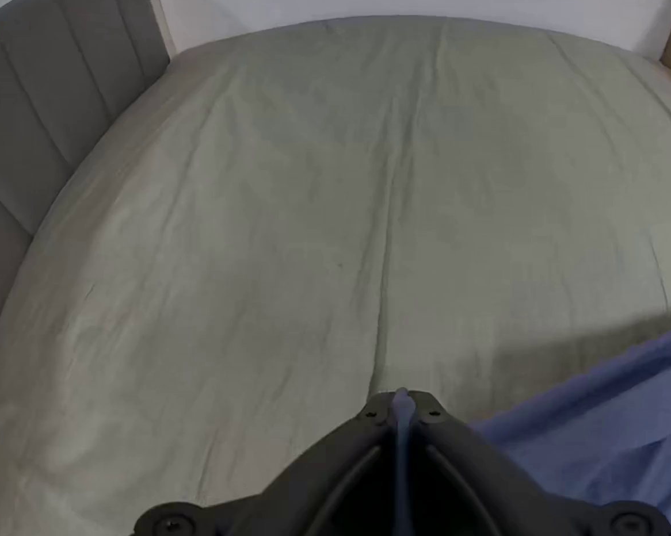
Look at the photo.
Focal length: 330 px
more remote of the point at (568, 376) and the point at (546, 456) = The point at (568, 376).
distance from camera to the point at (188, 38) = 73.4 cm.
the point at (557, 259) distance to camera = 23.3 cm.
the point at (236, 49) depth value = 63.8 cm.
